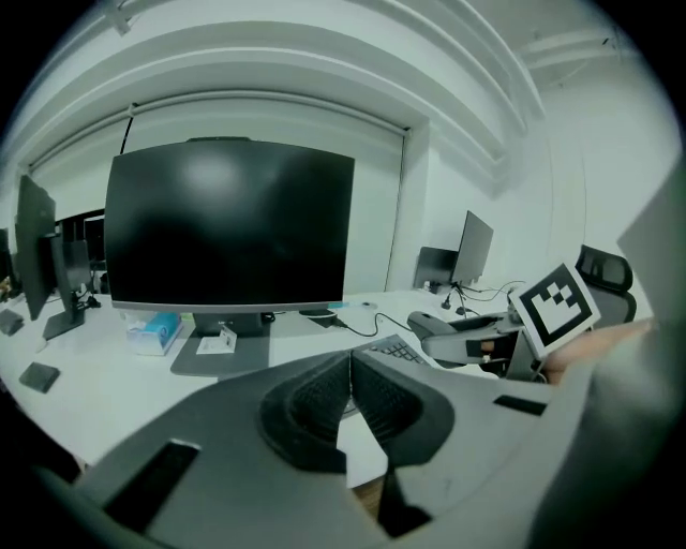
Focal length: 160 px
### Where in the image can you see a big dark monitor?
(230, 226)

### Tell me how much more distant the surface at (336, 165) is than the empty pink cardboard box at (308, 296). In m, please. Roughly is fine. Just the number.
Not visible.

